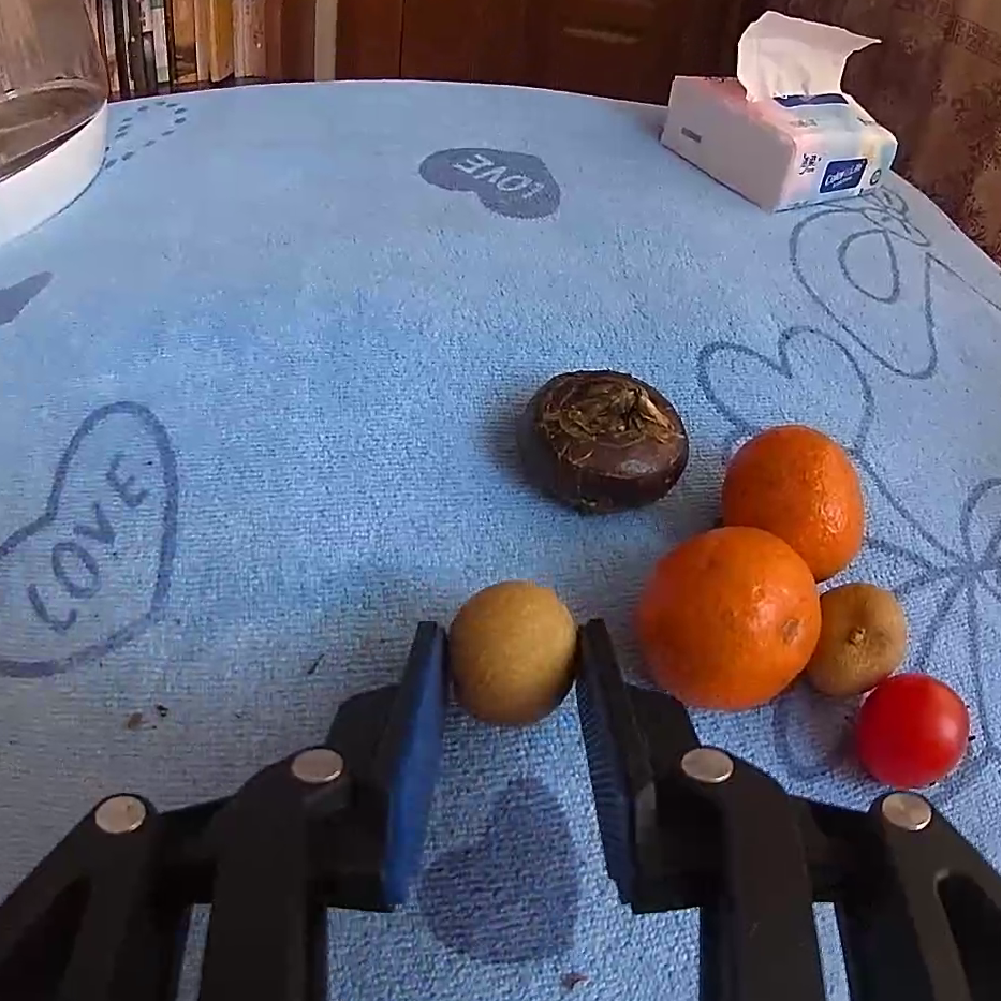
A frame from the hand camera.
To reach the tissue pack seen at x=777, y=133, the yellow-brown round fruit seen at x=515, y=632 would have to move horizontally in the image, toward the right.
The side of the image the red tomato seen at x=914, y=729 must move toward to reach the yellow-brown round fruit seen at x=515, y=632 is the left.
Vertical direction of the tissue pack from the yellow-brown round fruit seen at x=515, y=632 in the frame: up
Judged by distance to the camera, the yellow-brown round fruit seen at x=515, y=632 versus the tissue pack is closer.
